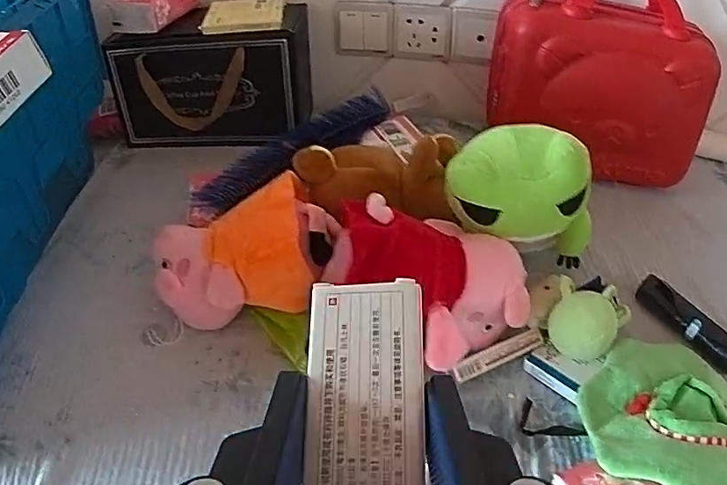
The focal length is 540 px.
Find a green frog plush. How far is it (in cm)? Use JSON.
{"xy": [525, 184], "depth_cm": 41.4}
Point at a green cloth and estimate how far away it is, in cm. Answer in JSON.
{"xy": [670, 422], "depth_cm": 35.6}
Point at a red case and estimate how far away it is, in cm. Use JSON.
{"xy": [608, 78], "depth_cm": 53.2}
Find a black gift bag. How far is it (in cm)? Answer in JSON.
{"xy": [213, 87], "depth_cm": 65.2}
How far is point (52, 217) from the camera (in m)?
0.511
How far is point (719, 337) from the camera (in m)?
0.451
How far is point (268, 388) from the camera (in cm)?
46.9
